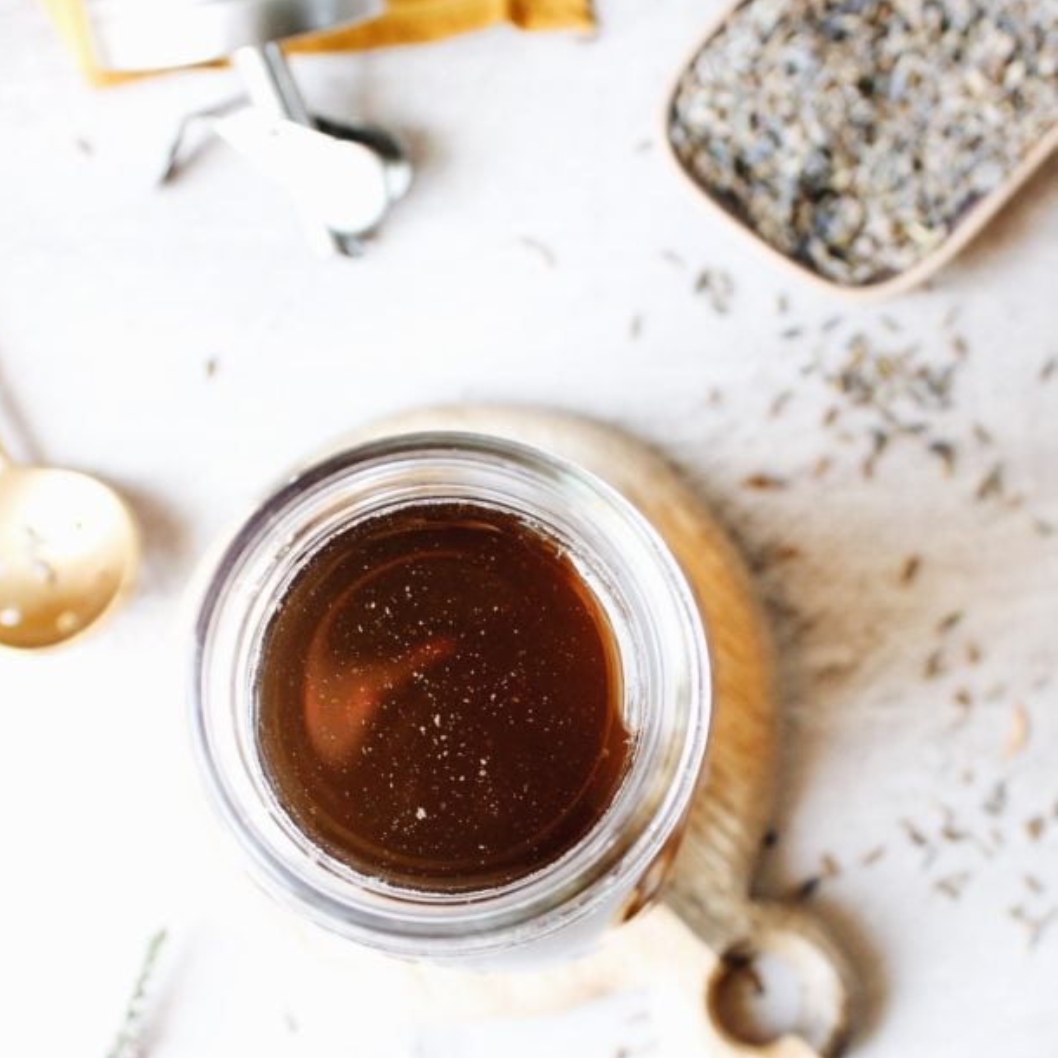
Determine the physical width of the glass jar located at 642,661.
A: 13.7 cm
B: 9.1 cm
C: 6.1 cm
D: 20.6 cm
B: 9.1 cm
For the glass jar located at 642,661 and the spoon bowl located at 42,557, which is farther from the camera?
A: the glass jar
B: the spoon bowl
B: the spoon bowl
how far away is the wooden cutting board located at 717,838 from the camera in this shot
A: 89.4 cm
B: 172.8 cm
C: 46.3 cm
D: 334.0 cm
C: 46.3 cm
